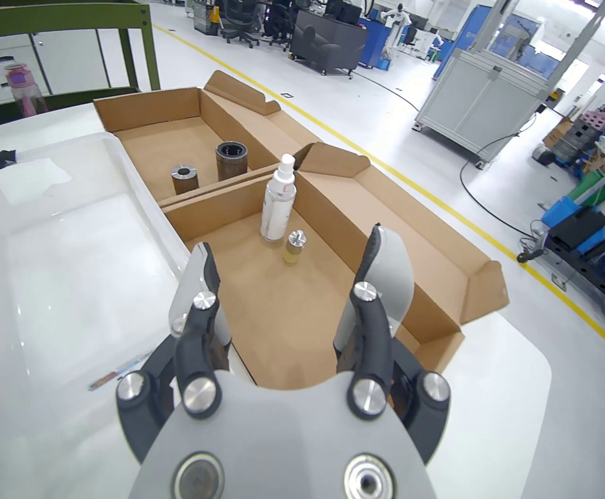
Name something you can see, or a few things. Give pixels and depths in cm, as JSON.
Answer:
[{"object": "steel collar", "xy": [185, 177], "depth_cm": 34.3}]

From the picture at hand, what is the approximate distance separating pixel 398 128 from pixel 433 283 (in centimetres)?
276.7

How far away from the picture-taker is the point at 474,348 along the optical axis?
326 mm

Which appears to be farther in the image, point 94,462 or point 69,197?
point 69,197

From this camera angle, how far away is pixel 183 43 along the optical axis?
288.6 cm

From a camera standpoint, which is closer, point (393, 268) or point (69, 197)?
point (393, 268)

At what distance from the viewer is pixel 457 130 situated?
7.391 ft

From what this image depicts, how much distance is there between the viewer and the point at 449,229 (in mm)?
455

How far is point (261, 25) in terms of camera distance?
3.813 m

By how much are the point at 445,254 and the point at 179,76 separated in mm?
2781

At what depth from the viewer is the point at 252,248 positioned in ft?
1.148

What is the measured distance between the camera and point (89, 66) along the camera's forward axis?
1.351 metres

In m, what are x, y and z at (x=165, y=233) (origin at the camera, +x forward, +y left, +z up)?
(0.234, 0.136, 0.008)

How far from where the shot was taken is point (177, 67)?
7.482 feet

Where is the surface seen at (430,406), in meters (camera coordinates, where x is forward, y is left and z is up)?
(0.065, -0.041, -0.051)

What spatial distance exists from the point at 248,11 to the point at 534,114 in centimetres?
409.6

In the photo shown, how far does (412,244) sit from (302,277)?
0.210m

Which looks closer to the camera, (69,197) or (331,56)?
(69,197)
